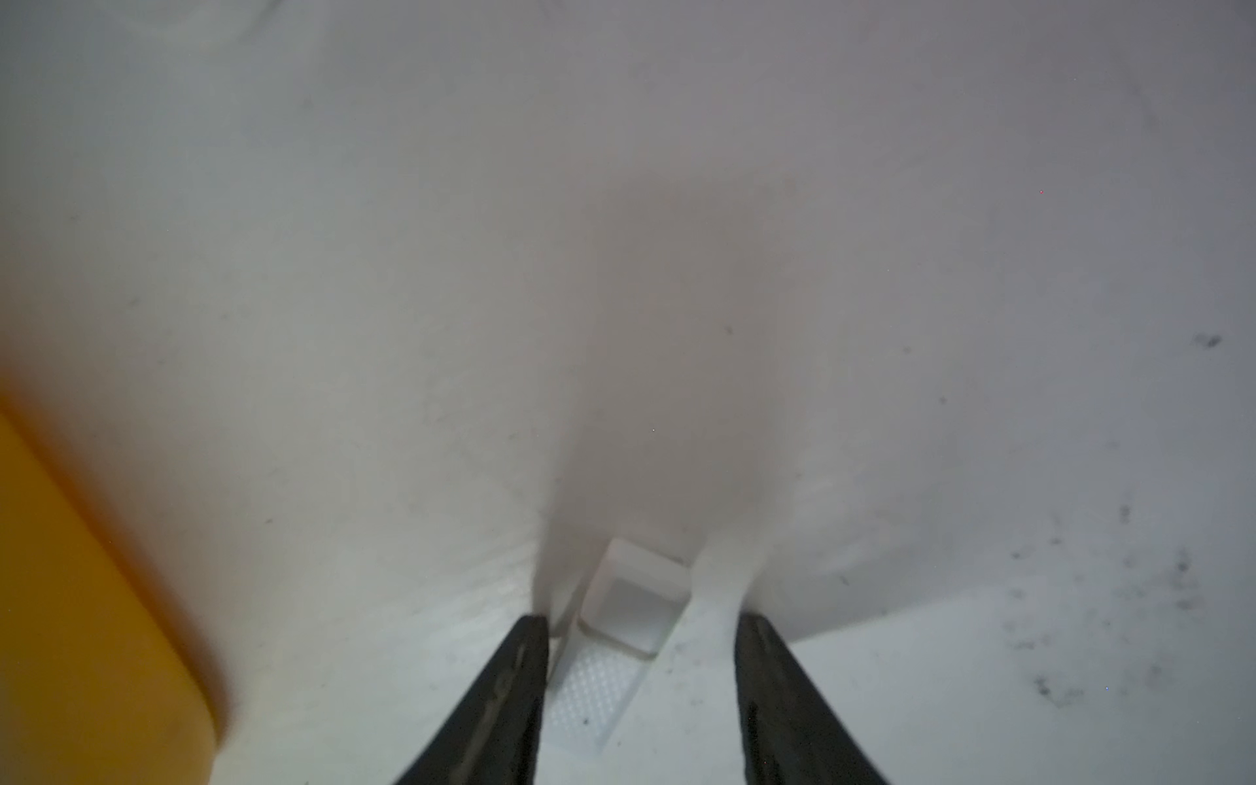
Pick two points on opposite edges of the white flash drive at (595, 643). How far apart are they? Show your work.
Real size ≈ 1.8 cm
Edges: (567, 629), (646, 668)
Apparent size = √((646 - 567)² + (668 - 629)²) = 88 px
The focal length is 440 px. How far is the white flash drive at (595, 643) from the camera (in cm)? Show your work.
Distance from the camera = focal length · real size / apparent size = 440 · 1.8 / 88 = 9.0 cm
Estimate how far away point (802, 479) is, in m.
0.081
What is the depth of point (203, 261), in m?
0.074
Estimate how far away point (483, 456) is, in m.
0.084
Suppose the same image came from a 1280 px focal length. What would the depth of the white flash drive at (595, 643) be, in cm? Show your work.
Distance from the camera = focal length · real size / apparent size = 1280 · 1.8 / 88 = 26.2 cm
